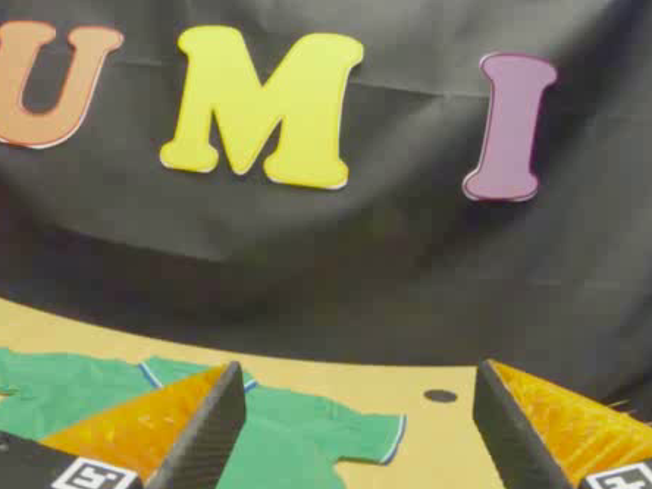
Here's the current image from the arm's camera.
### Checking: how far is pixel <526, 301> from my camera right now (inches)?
32.8 in.

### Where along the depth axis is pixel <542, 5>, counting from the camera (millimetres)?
743 mm.

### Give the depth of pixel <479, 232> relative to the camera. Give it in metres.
0.823 m.

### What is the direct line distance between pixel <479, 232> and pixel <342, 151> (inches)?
11.7 in.

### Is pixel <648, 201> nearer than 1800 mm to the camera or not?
Yes.

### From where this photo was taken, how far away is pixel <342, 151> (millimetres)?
799 mm.

